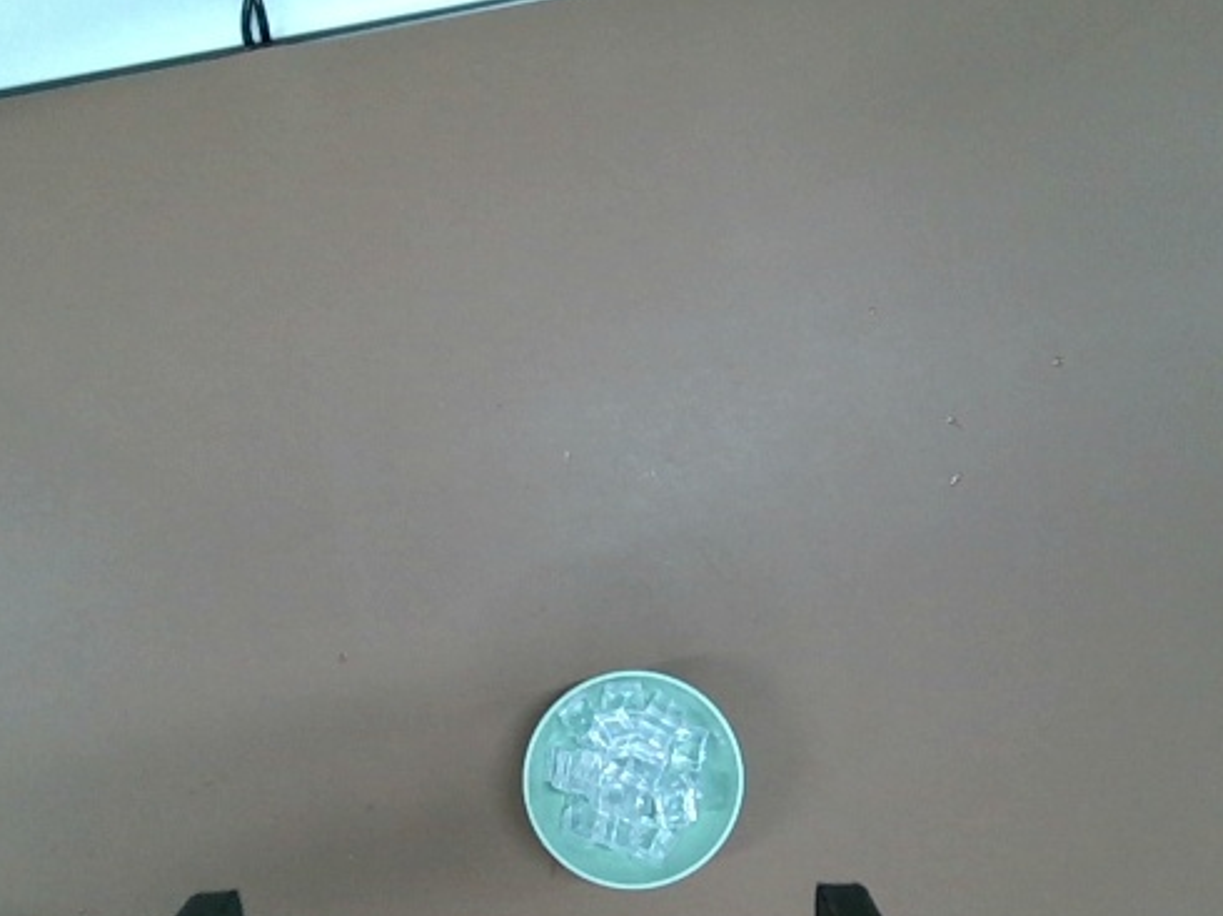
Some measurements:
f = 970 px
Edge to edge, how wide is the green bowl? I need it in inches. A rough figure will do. That'd be about 5 inches.
